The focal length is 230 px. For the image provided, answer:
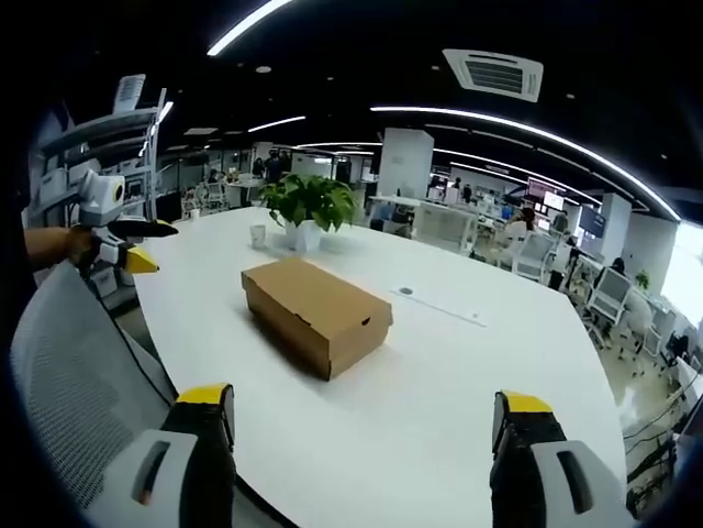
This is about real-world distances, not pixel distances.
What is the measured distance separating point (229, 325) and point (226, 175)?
6.260 meters

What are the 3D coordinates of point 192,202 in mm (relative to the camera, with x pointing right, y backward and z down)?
(-4040, -4221, -1894)

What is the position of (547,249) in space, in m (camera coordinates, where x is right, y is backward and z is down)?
(2.087, -1.981, -0.373)

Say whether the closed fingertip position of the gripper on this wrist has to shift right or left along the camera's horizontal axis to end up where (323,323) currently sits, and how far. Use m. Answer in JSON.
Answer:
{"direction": "left", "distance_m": 0.068}

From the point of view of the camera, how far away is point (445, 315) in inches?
22.54

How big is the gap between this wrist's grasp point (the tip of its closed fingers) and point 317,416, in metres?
0.223

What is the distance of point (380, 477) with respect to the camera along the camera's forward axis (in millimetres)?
208

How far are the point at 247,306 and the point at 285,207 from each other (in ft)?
1.381

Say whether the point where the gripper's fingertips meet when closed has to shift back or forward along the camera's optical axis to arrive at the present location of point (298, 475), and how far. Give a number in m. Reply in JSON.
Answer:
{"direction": "forward", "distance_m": 0.071}

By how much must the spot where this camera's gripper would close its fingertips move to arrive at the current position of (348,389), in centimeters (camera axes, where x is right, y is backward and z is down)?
(-3.2, -21.3, 11.5)

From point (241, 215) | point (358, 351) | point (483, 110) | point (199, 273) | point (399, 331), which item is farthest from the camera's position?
point (483, 110)

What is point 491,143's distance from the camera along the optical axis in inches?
175.86

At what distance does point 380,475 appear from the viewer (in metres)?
0.212

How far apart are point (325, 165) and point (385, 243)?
546.1 cm

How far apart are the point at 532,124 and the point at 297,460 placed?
184.34 inches

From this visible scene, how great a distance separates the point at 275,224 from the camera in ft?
4.083

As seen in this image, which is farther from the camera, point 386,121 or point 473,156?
point 473,156

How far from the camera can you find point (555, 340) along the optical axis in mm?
489

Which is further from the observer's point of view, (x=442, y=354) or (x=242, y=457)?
(x=442, y=354)

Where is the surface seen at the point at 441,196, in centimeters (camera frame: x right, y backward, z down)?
(201.5, -540.1, -219.1)

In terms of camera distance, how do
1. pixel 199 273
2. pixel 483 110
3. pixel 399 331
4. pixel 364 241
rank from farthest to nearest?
1. pixel 483 110
2. pixel 364 241
3. pixel 199 273
4. pixel 399 331

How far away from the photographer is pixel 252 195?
16.120 feet

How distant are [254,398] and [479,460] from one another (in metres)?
0.343

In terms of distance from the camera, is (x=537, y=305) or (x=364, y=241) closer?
(x=537, y=305)

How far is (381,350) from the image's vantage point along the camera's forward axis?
1.425ft

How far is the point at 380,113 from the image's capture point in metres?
4.287

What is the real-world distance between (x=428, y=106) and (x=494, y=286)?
397.1cm
